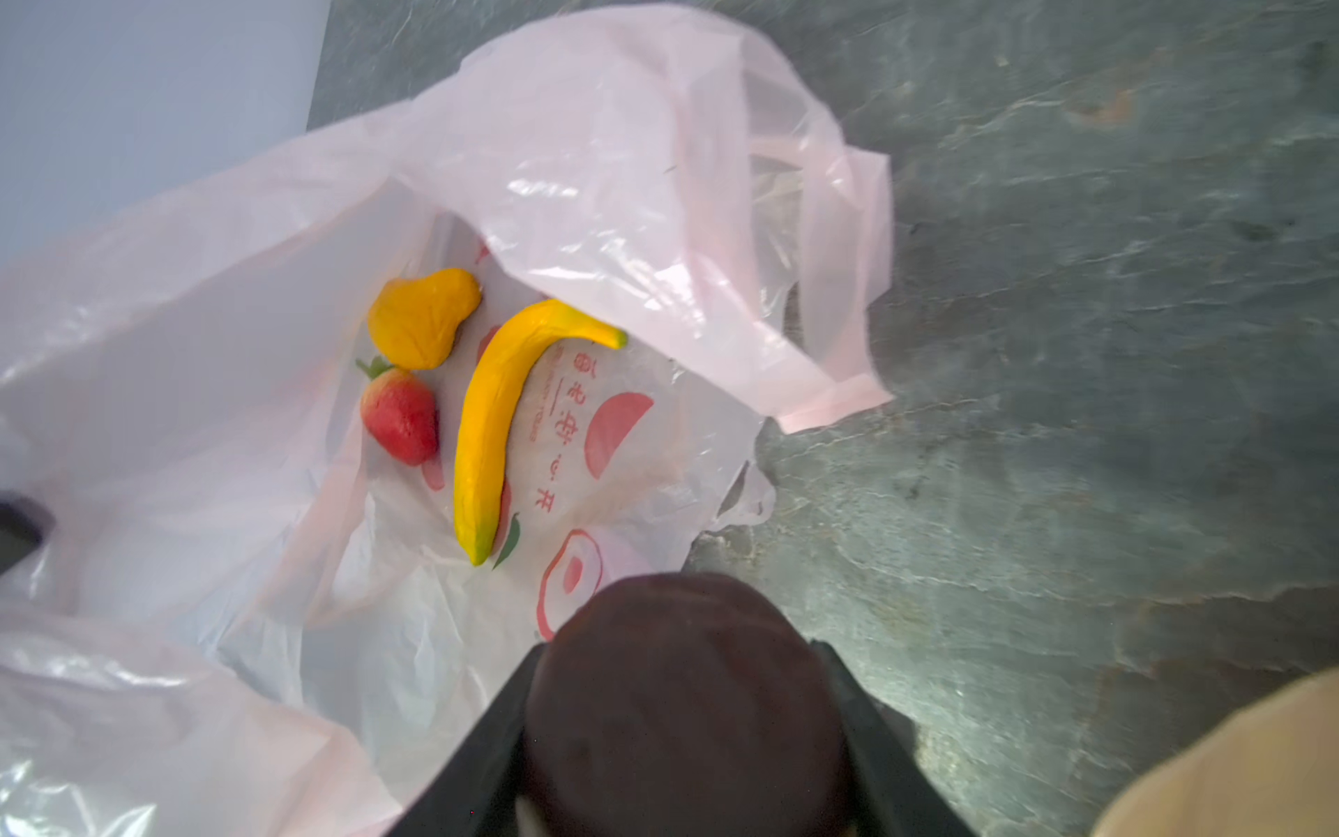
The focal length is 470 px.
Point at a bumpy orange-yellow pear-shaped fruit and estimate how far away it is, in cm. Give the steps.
Pixel: (420, 314)
Opposite edges: (391, 362), (446, 269)
Apparent span = √((446 - 391)² + (362 - 269)²) = 108 px
Actual span ≈ 7.7 cm
Depth = focal length × actual span / apparent span = 470 × 7.7 / 108 = 33.5 cm
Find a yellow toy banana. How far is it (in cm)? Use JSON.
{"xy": [492, 420], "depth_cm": 32.5}
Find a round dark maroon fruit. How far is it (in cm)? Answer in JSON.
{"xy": [681, 710], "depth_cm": 6.8}
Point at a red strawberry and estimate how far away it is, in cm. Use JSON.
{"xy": [402, 424], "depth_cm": 36.0}
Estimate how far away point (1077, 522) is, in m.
0.179
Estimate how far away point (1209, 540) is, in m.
0.162
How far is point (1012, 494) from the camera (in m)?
0.190
